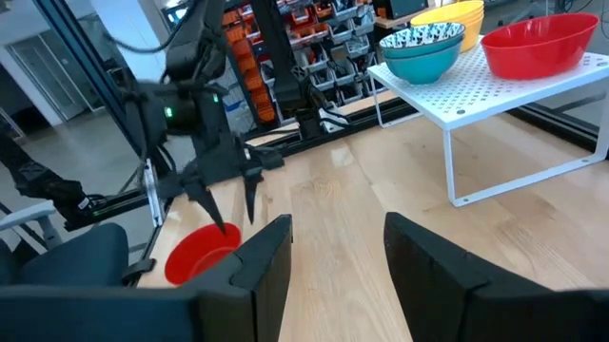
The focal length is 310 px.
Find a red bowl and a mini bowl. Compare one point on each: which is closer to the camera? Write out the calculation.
Red bowl: pixel (206, 246), depth ≈ 49.8 cm
Mini bowl: pixel (422, 69), depth ≈ 43.8 cm
Comparison: 43.8 < 49.8
Closer: mini bowl
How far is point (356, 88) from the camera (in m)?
2.410
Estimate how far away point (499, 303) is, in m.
0.051
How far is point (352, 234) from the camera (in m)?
0.447
